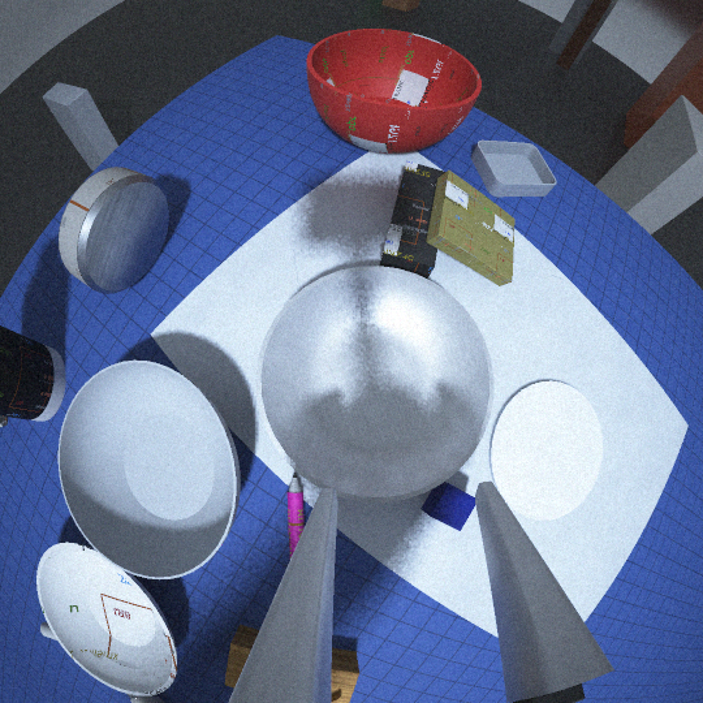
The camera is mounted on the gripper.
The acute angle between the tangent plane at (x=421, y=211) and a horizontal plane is 0 deg.
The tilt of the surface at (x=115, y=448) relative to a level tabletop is 37 deg.
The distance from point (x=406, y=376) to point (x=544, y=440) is 4 inches.
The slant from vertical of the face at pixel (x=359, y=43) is 4 deg.
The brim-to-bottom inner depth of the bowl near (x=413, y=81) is 3 inches.
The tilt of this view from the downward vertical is 14 deg.
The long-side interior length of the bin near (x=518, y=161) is 3 inches.
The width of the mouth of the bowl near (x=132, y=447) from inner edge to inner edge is 5 inches.
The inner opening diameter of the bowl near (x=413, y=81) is 5 inches.
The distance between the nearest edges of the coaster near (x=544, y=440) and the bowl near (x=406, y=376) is 1 inch.
